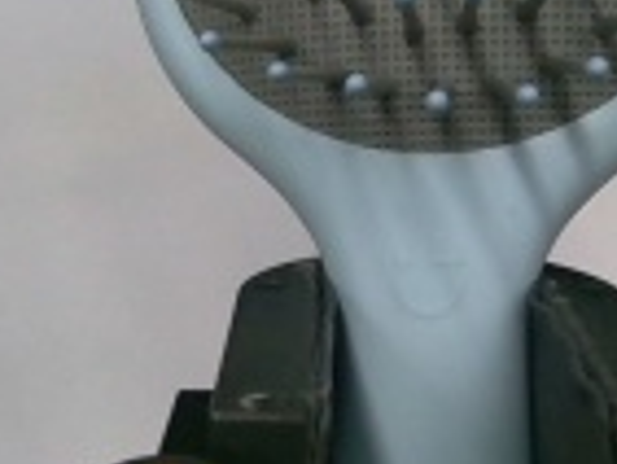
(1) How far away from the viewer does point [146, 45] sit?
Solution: Point [146, 45] sits about 0.468 m away.
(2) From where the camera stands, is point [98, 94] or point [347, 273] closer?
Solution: Point [347, 273] is nearer the lens.
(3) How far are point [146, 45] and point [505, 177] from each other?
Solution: I'd say 0.401 m.
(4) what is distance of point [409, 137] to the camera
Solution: About 0.089 m.
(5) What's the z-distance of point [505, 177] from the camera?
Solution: 0.088 m.
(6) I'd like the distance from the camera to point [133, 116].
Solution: I'd estimate 0.438 m.
